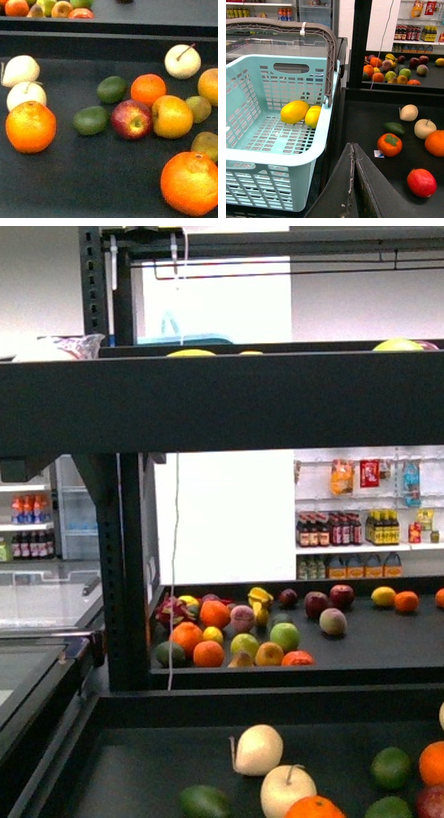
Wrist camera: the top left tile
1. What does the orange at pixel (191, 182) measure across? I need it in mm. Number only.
100
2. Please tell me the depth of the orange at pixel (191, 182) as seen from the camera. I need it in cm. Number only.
58.3
